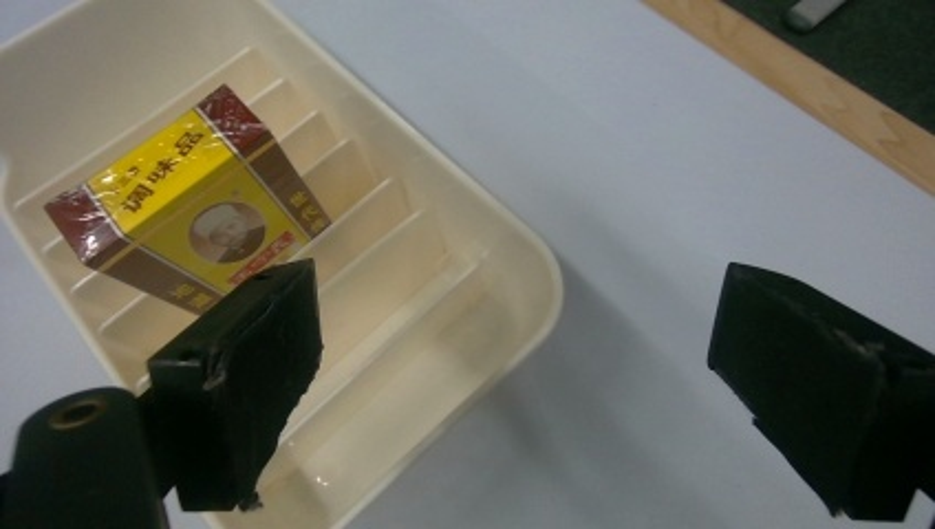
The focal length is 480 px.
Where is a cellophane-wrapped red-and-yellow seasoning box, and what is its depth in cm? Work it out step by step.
Location: (199, 210)
Opposite edges: (106, 272), (283, 153)
Apparent span = √((283 − 106)² + (272 − 153)²) = 213 px
Real span ≈ 5.7 cm
Depth = focal length × real span ÷ apparent span = 480 × 5.7 ÷ 213 = 12.8 cm
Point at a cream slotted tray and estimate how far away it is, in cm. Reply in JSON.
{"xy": [73, 100], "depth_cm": 21.3}
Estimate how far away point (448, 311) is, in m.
0.23
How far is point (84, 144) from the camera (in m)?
0.23
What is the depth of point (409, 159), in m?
0.18
